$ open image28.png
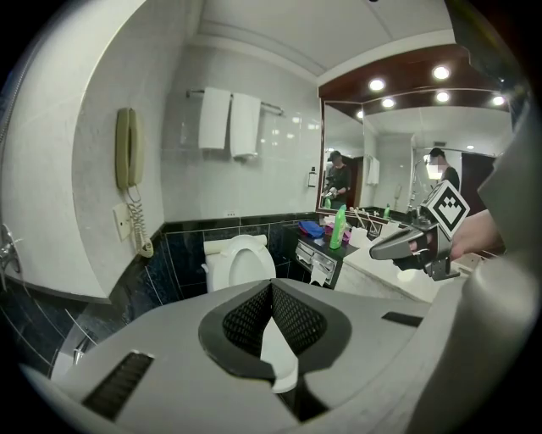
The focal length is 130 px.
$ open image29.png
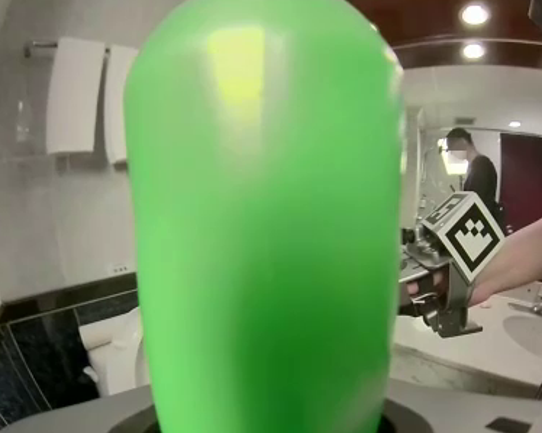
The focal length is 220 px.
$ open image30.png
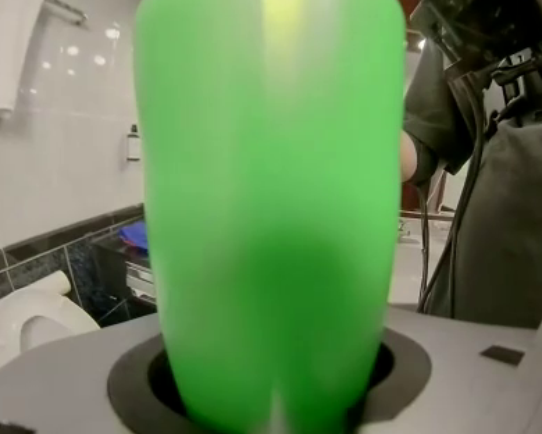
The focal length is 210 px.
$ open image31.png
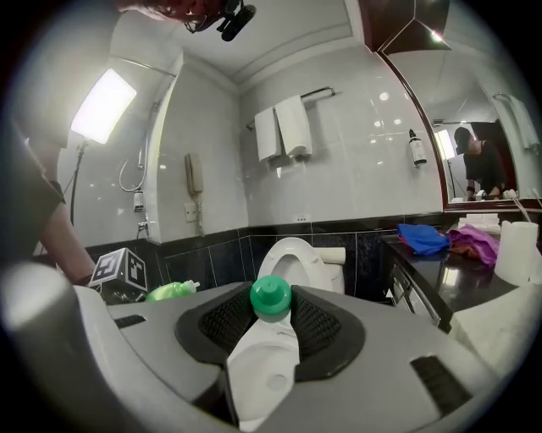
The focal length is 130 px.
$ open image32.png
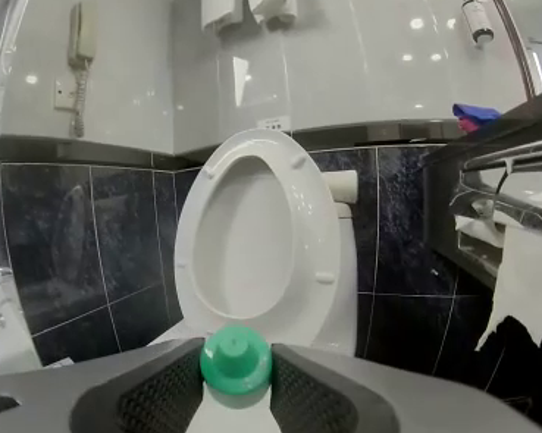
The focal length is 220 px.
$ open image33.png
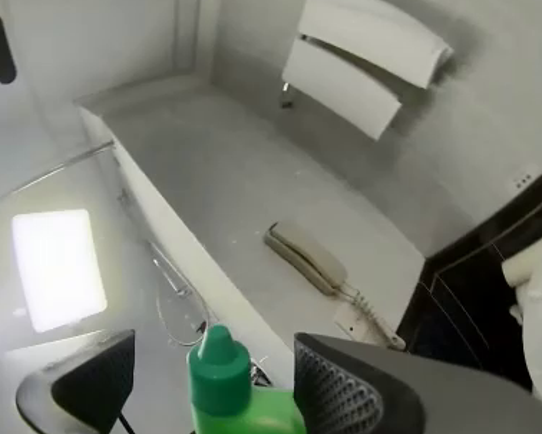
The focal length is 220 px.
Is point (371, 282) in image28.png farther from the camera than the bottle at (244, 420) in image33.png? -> Yes
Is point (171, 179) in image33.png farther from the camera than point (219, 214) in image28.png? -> No
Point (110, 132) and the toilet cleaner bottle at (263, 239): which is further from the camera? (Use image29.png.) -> Point (110, 132)
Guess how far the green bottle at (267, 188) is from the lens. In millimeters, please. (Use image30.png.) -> 42 mm
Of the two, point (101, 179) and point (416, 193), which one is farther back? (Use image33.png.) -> Point (101, 179)
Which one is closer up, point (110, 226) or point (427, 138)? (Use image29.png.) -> Point (110, 226)
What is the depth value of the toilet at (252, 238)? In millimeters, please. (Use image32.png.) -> 459 mm
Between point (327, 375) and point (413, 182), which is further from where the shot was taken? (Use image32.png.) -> Point (413, 182)
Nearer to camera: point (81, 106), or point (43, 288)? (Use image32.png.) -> Point (43, 288)
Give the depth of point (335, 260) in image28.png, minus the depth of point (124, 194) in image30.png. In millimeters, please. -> -259 mm
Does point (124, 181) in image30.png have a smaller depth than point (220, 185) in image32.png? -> No
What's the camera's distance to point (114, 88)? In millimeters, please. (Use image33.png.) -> 674 mm
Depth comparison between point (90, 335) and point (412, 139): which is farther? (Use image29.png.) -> Point (412, 139)
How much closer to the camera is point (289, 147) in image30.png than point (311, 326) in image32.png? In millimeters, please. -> 302 mm
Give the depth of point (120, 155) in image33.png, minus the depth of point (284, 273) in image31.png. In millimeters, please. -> 118 mm
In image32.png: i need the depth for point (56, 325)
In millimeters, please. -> 357 mm
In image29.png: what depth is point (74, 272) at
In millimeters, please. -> 525 mm
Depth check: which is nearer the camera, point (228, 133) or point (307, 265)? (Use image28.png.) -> Point (228, 133)
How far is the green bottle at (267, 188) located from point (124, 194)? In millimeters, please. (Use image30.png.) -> 1071 mm
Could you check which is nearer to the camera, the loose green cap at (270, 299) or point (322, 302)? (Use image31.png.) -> Point (322, 302)
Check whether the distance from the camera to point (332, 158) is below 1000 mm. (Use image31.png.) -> Yes
